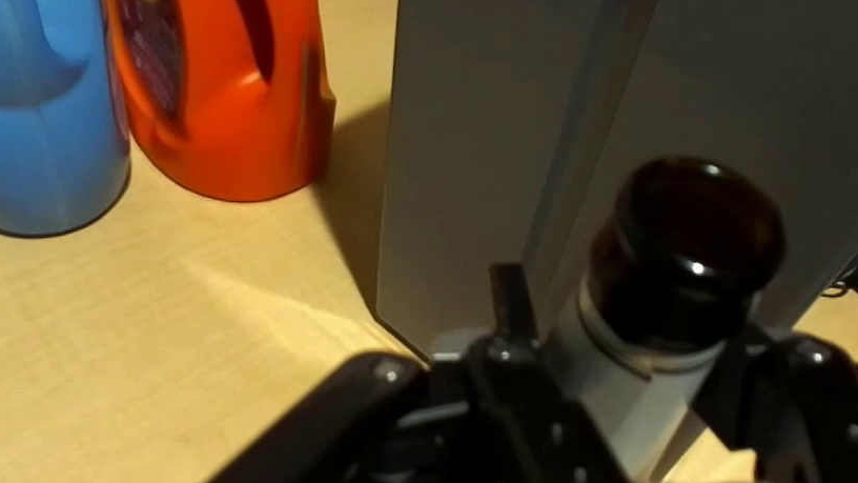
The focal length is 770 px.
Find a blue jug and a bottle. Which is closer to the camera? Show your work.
Blue jug: pixel (24, 132), depth: about 41.5 cm
Bottle: pixel (665, 305), depth: about 12.0 cm
Depths: 12.0 < 41.5
Answer: bottle
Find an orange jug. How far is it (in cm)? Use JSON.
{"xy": [223, 137], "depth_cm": 49.6}
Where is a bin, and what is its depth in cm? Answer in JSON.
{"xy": [496, 100], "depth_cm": 31.8}
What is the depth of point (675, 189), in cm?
12.6
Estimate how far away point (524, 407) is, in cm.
10.5
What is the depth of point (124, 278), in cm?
47.2
